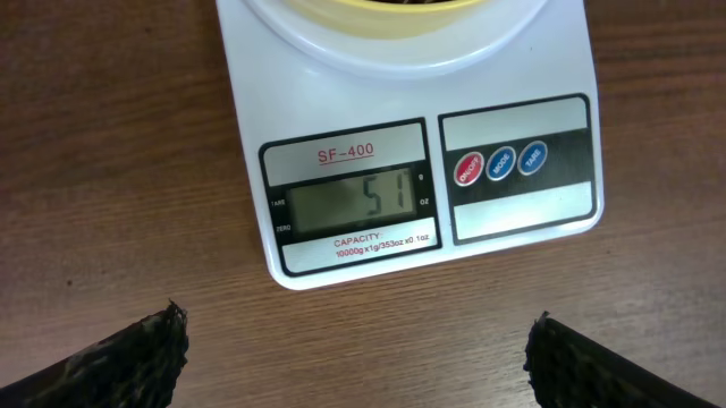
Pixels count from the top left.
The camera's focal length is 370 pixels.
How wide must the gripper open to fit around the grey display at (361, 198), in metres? roughly 0.018 m
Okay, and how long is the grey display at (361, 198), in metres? roughly 0.050 m
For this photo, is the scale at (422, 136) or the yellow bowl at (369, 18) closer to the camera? the yellow bowl
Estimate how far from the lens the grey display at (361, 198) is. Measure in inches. roughly 6.0 in
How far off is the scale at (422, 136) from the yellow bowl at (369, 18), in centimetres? roughly 4.9 cm
